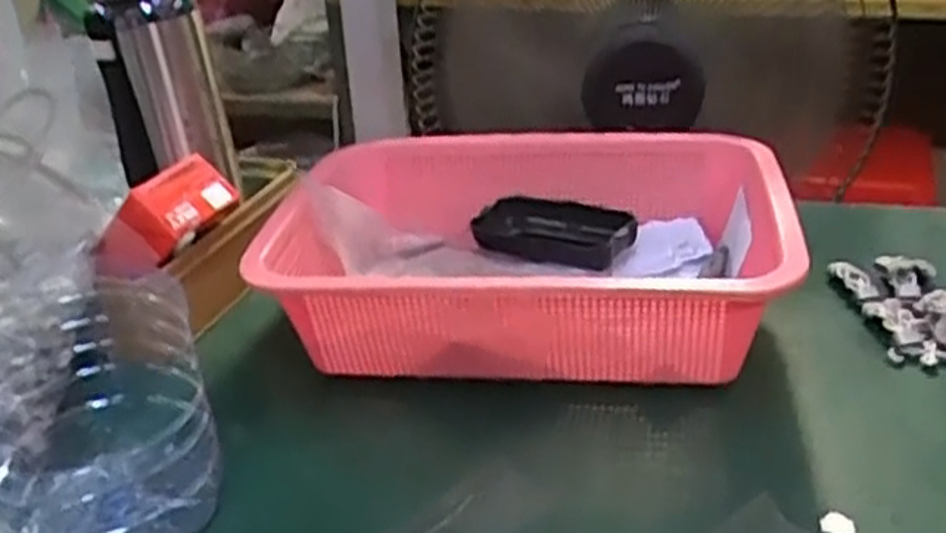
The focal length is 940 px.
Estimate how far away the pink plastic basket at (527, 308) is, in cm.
58.8
